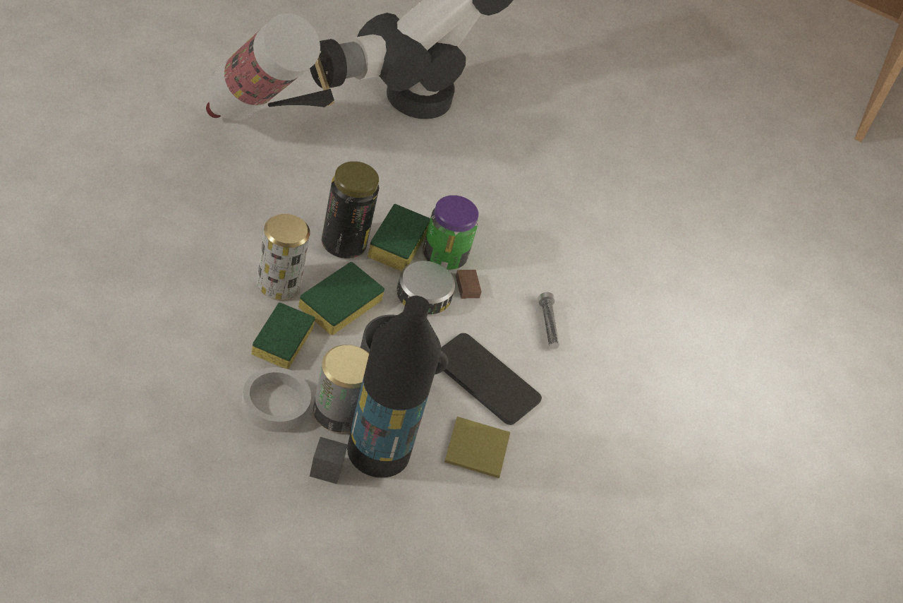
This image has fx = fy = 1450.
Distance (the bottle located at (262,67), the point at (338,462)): 2 ft
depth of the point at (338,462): 6 ft
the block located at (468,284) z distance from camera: 7 ft
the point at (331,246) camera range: 7 ft
